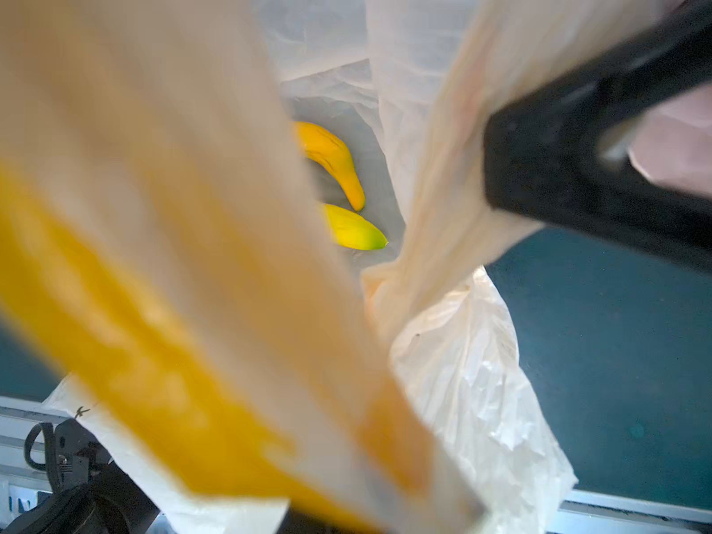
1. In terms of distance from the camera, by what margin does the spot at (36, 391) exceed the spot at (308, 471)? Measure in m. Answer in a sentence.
The spot at (36, 391) is farther from the camera than the spot at (308, 471) by 0.220 m.
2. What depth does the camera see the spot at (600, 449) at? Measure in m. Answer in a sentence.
The spot at (600, 449) appears at a camera distance of 0.274 m.
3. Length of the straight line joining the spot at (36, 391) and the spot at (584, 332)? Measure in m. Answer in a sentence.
The distance from the spot at (36, 391) to the spot at (584, 332) is 0.529 m.
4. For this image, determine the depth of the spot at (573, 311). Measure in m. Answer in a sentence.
The distance from the camera to the spot at (573, 311) is 0.266 m.
